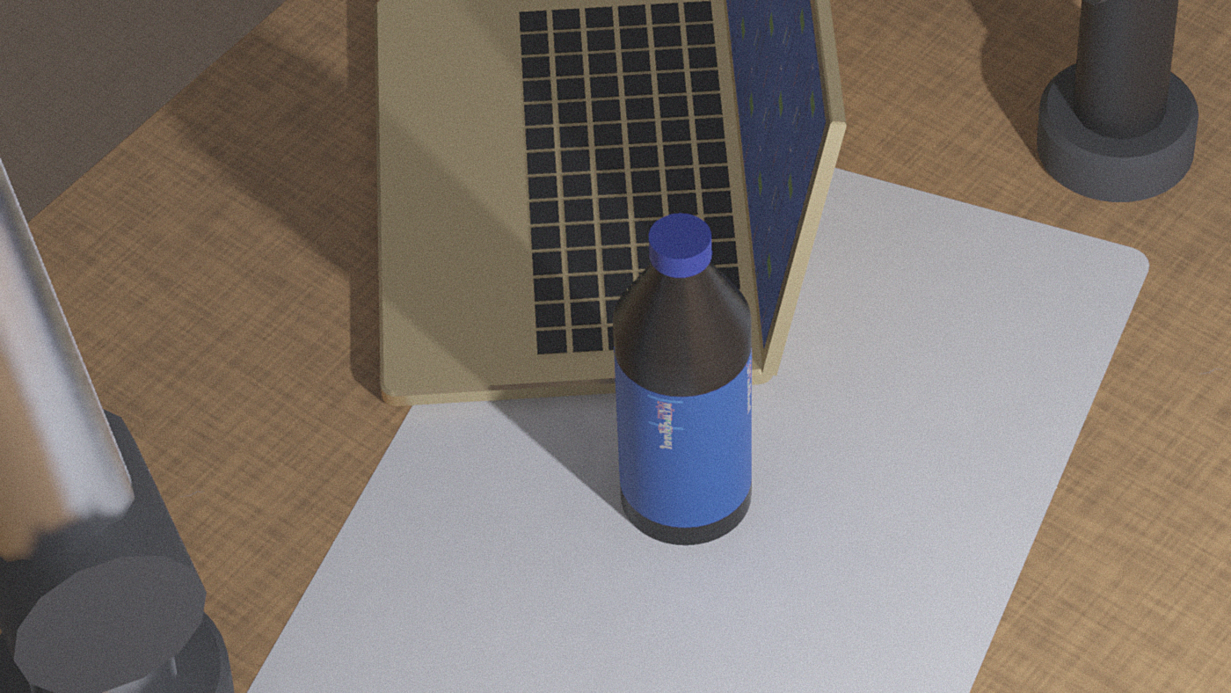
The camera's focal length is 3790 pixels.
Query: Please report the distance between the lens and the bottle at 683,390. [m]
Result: 1.85 m.
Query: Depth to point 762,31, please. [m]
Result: 2.06 m.
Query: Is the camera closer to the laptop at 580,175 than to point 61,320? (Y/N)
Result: N.
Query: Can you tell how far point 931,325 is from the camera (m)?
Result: 2.03 m.
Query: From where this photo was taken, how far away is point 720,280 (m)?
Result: 1.84 m.
